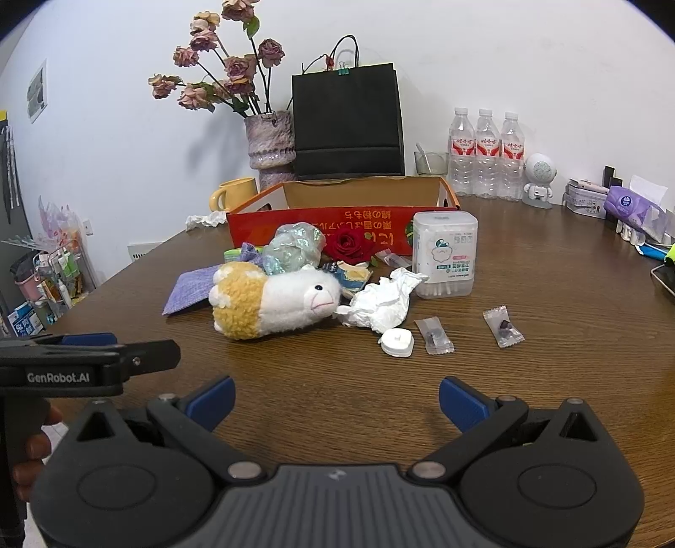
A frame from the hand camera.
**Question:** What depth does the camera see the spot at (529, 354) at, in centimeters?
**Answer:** 23.4cm.

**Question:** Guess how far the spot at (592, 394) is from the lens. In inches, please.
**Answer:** 7.2in.

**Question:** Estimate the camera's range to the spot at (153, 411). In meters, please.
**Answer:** 0.073m.

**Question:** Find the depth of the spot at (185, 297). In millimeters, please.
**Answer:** 344mm.

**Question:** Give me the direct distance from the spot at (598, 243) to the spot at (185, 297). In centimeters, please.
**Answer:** 68.3cm.

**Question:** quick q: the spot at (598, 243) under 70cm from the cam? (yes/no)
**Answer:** Yes.

